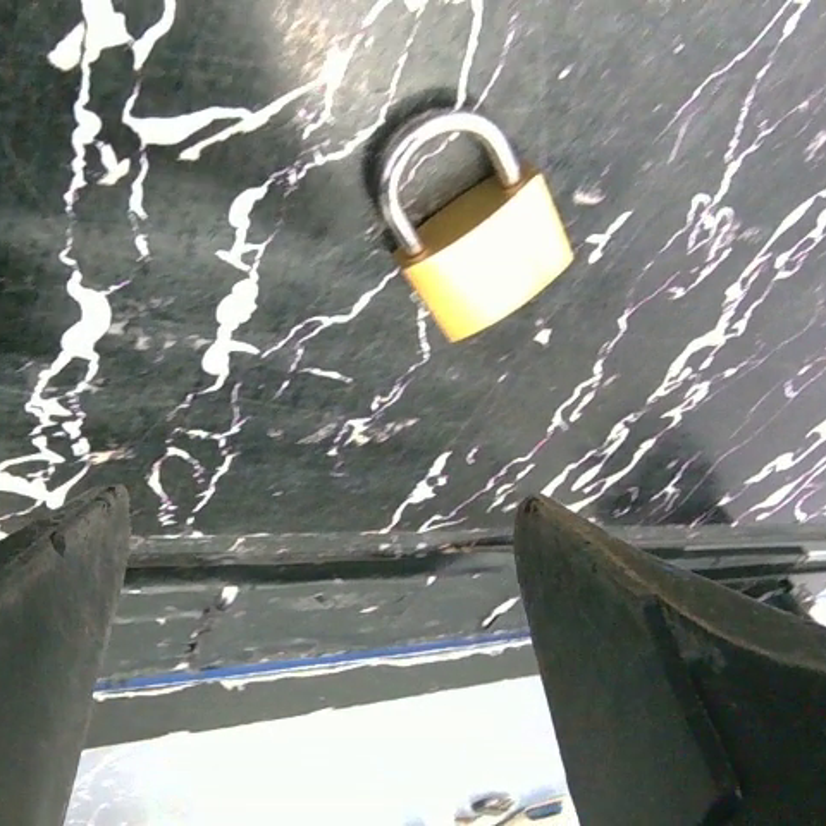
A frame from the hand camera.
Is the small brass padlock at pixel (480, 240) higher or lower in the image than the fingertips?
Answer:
higher
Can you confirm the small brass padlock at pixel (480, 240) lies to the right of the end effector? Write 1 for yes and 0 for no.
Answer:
1
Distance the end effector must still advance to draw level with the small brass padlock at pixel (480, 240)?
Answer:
2 inches
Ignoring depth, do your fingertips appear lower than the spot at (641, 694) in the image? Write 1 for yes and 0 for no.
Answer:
0
